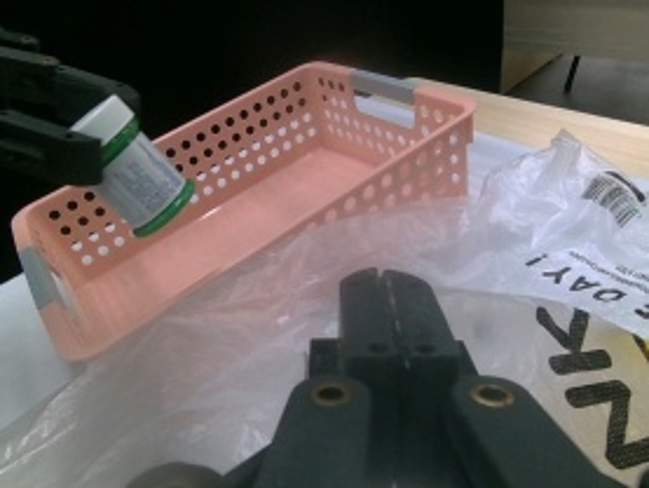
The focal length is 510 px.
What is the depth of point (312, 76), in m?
0.478
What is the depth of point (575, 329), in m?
0.275
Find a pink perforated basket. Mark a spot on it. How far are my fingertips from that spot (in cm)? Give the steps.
Where the fingertips would meet: at (374, 310), depth ≈ 11.2 cm
Pink perforated basket: at (296, 160), depth ≈ 51.2 cm
Forward = object depth − fingertip depth = 51.2 − 11.2 = 40.0 cm
Right of the fingertips ≈ -4.7 cm
Down from the fingertips ≈ -12.7 cm
Straight-line distance = √(forward² + right² + down²) = √(40.0² + (-4.7)² + (-12.7)²) = 42.2 cm
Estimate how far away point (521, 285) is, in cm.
30.7
